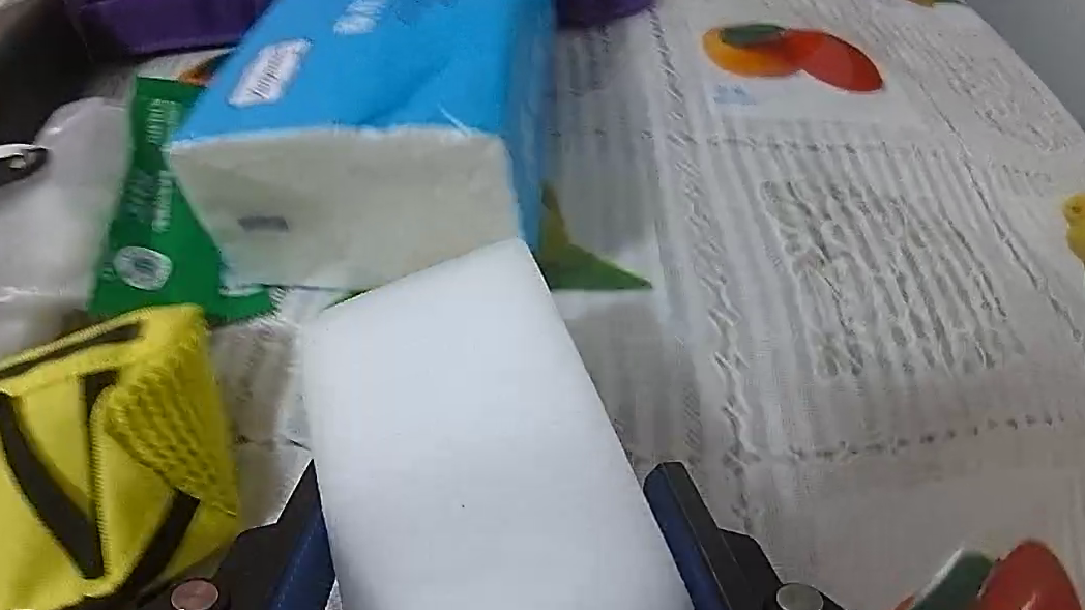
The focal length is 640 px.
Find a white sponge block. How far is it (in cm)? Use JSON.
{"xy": [504, 567], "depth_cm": 8.7}
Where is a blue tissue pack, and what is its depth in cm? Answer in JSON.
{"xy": [367, 137], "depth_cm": 13.5}
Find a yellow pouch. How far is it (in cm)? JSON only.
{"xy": [61, 477], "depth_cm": 12.2}
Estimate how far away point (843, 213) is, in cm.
18.2
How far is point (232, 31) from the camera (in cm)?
27.6
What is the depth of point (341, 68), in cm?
14.6
